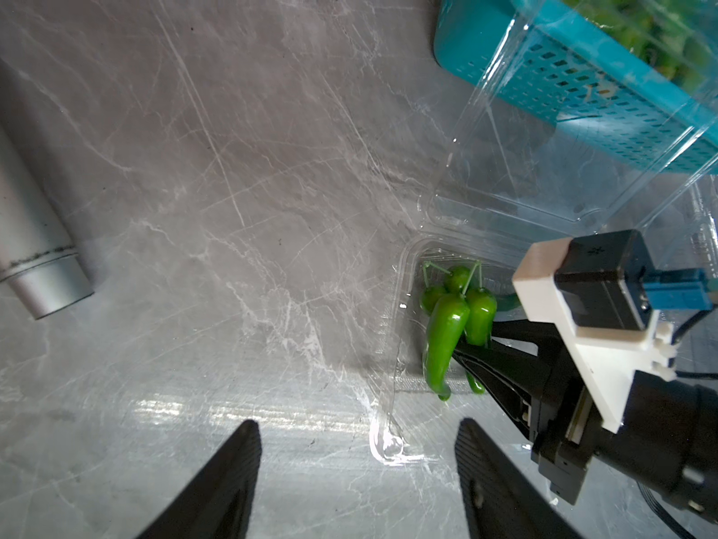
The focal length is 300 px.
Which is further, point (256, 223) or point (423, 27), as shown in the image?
point (423, 27)

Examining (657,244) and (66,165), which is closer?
(66,165)

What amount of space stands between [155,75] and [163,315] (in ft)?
0.43

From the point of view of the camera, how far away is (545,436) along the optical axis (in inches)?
7.10

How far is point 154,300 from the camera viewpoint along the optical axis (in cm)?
17.9

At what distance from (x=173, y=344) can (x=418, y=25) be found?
26.9 centimetres

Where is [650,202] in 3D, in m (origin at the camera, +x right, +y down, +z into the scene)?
(0.333, -0.072, 0.341)

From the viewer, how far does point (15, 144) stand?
15.3 centimetres

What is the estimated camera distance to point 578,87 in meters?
0.20

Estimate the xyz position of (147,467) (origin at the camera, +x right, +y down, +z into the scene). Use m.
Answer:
(-0.128, 0.112, 0.184)

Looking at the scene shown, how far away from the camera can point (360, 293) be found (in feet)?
0.74

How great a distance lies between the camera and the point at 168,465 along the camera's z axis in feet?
0.62

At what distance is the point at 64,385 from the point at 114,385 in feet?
0.07

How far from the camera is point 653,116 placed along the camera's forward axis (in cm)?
20.1

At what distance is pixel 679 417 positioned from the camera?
0.15 meters

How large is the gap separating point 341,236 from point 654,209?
1.244 feet

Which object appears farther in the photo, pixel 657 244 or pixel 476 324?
pixel 657 244
